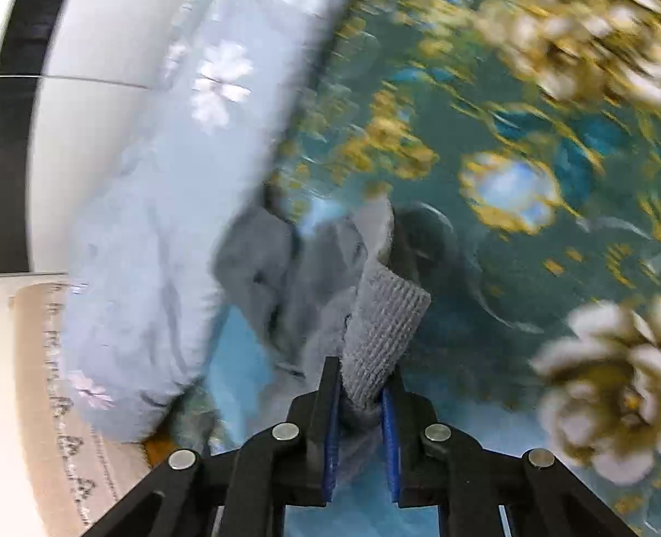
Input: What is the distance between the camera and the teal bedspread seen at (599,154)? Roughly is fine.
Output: 192 millimetres
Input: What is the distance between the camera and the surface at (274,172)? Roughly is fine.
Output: 506 millimetres
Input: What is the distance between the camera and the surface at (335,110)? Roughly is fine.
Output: 411 millimetres
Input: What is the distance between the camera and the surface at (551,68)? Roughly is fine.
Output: 211 millimetres
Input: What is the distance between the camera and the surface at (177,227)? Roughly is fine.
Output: 684 millimetres
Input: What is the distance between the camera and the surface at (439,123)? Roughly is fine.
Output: 303 millimetres
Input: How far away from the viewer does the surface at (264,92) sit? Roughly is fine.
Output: 453 millimetres
